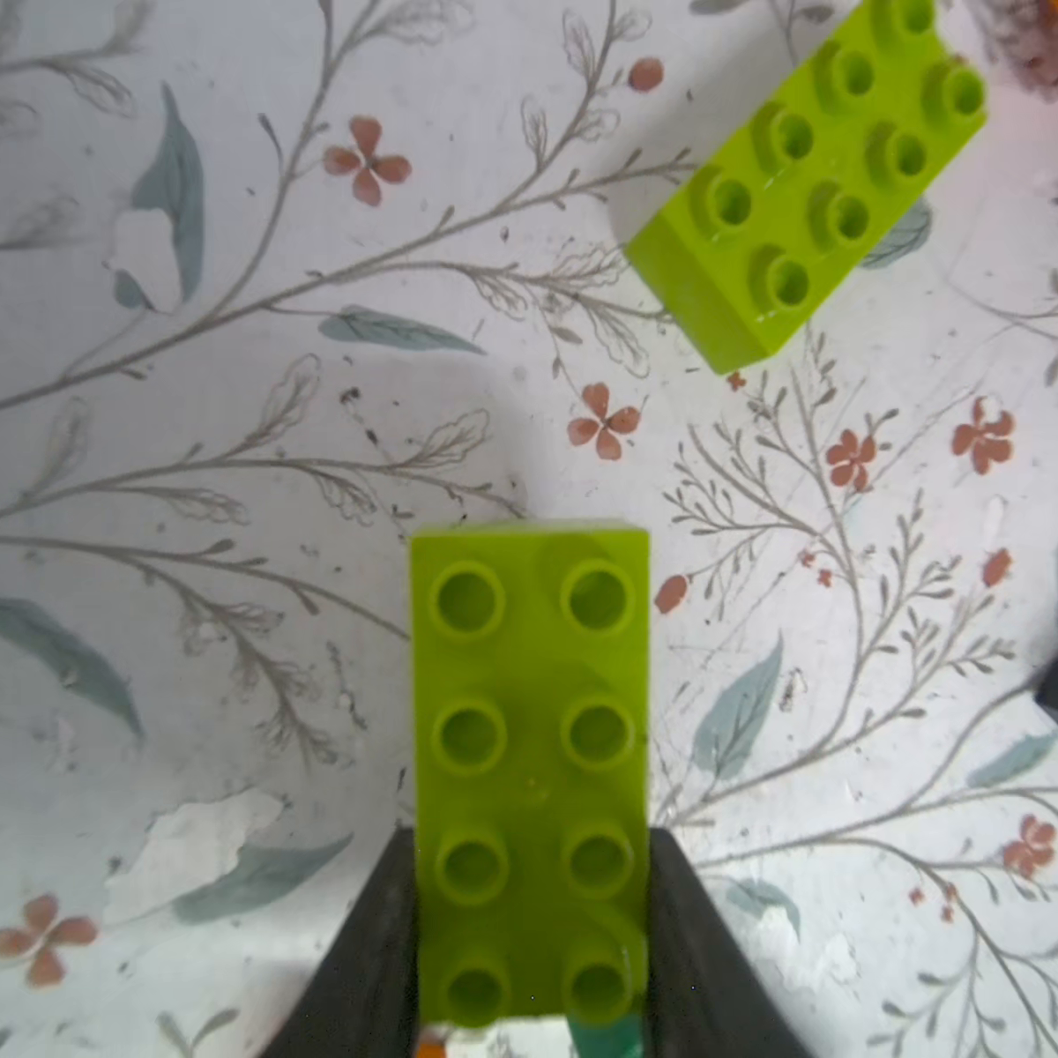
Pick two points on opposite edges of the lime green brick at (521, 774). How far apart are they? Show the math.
Physical size ~ 2.9 cm
Opposite edges: (416, 774), (645, 774)
Size in the image = 645 - 416 = 229 px
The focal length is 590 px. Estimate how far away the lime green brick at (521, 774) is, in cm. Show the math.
Depth = focal length * physical size / size in the image = 590 * 2.9 / 229 = 7.5 cm
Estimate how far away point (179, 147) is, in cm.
9.8
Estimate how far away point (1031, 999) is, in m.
0.145
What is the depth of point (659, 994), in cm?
7.6
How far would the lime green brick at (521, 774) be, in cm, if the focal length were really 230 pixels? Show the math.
Depth = focal length * physical size / size in the image = 230 * 2.9 / 229 = 2.9 cm
